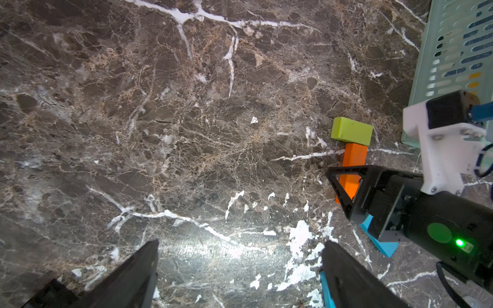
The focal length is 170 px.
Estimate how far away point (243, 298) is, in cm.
24.5
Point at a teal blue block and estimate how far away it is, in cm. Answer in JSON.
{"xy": [387, 248], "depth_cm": 28.9}
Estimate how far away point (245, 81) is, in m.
0.225
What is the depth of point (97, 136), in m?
0.187
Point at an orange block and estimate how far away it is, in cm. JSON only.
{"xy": [355, 153], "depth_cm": 26.0}
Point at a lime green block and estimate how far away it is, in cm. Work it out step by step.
Location: (350, 131)
Opposite edges: (332, 126), (371, 135)
Size in the image = sqrt((371 - 332)**2 + (135 - 126)**2) = 40 px
Physical size ~ 6.3 cm
Distance from the camera = focal length * physical size / size in the image = 170 * 6.3 / 40 = 26.8 cm
